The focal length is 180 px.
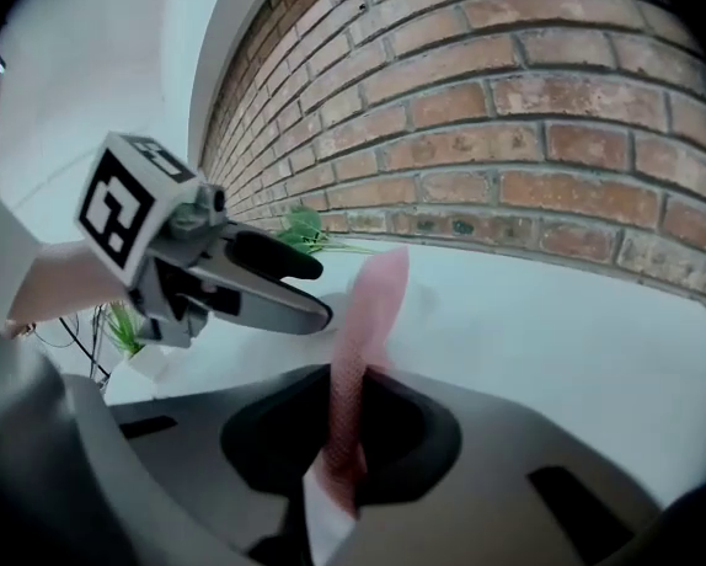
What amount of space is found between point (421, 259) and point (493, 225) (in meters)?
0.119

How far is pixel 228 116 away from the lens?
1.695ft

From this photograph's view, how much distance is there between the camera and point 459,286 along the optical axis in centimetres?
20.9

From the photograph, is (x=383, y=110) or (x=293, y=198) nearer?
(x=383, y=110)

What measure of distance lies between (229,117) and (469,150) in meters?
0.907

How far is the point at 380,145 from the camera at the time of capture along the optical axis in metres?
0.266

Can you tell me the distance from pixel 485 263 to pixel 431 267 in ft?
0.255

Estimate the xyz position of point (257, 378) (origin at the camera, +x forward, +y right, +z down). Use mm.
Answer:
(159, -92, 94)

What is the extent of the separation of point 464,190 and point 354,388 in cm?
27.9

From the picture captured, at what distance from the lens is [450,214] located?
0.259 m

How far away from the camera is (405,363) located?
0.146 meters

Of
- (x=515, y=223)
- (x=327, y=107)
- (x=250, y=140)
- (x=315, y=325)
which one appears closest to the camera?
(x=315, y=325)

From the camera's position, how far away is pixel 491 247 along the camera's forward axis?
24.1 centimetres

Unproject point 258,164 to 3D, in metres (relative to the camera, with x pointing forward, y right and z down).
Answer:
(0.550, -0.340, -0.427)

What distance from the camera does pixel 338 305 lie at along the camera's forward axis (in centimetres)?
23.4

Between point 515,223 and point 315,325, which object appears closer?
point 315,325

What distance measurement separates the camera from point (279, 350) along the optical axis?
0.616 feet

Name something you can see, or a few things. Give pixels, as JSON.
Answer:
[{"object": "cloth", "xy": [364, 329]}]
